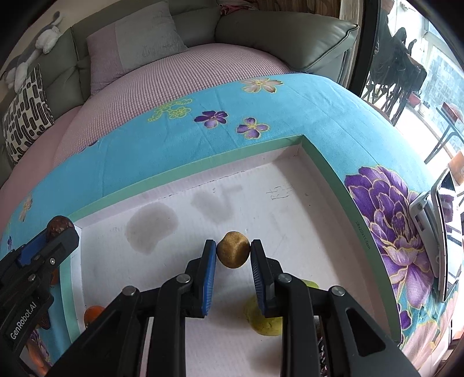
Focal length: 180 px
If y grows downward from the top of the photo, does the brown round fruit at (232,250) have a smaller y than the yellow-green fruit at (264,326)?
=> Yes.
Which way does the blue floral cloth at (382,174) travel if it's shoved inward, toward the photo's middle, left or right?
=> Left.
